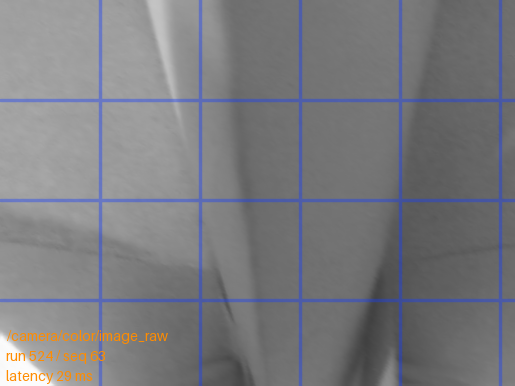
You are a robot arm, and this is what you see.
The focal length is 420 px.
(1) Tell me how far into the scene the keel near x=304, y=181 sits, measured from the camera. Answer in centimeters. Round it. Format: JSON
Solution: {"answer_cm": 7}
